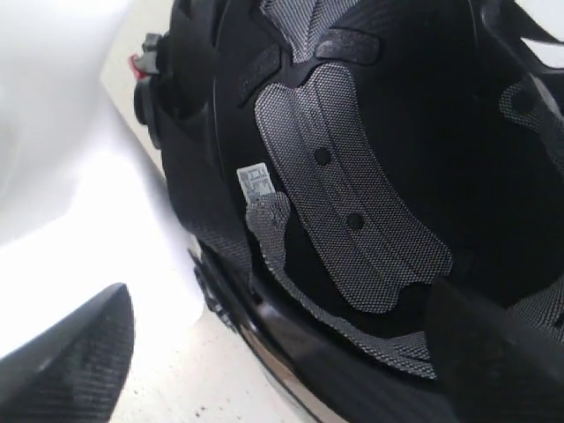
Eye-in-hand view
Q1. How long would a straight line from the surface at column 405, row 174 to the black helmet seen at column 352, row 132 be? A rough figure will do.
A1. It comes to 5 cm.

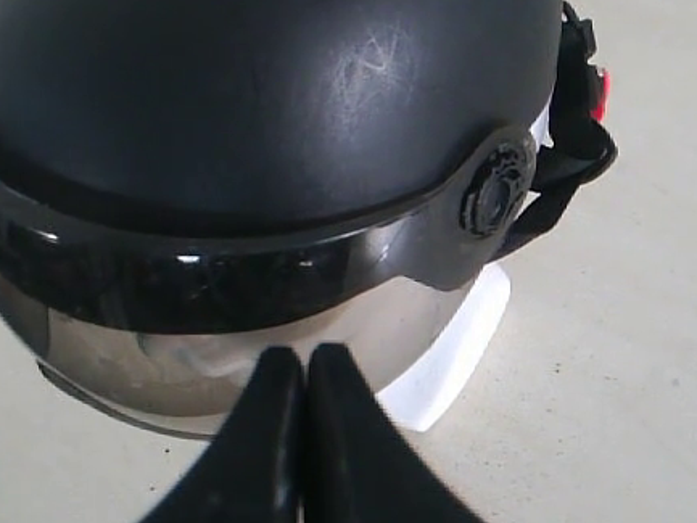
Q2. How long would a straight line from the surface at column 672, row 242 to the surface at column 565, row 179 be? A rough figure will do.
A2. It comes to 26 cm.

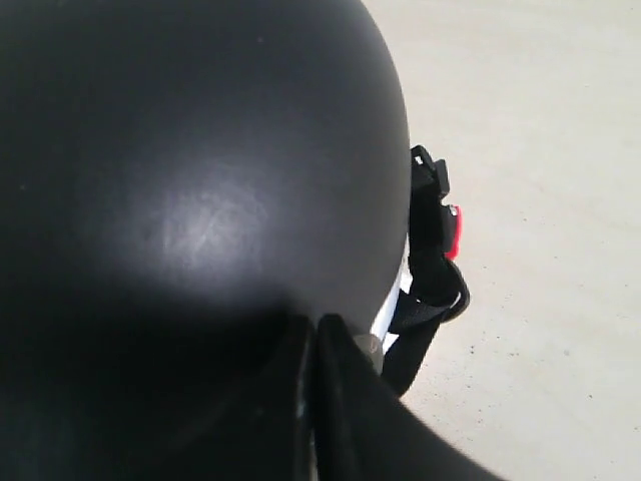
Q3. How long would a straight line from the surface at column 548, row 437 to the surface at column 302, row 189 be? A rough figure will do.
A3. It comes to 35 cm.

